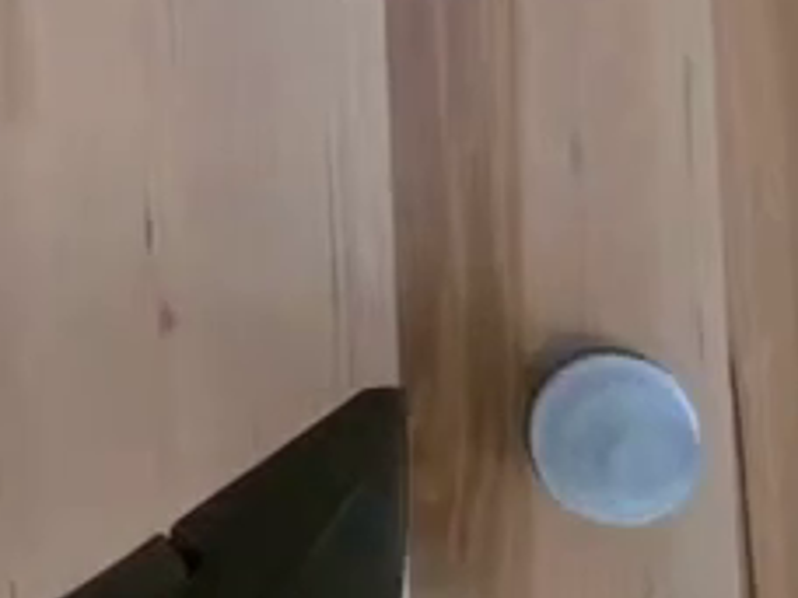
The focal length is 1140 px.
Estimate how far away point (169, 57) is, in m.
0.152
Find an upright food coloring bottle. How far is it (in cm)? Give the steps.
Location: (617, 445)
Endpoints: (614, 347), (614, 526)
Size in pixels = 526 - 347 = 179 px
Actual size: about 2.3 cm
Depth = focal length * actual size / size in pixels = 1140 * 2.3 / 179 = 14.6 cm
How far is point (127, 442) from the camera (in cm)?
15.1
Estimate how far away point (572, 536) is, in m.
0.152
